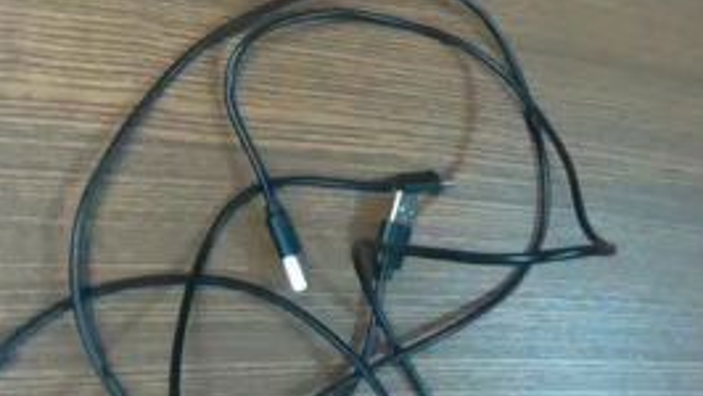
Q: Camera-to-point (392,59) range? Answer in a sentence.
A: From the lens, point (392,59) is about 34.8 cm away.
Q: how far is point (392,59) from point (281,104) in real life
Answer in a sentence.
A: The straight-line distance between point (281,104) and point (392,59) is 5.3 cm.
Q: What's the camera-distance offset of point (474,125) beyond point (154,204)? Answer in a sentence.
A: From the viewpoint, point (474,125) is farther than point (154,204) by approximately 5.9 cm.
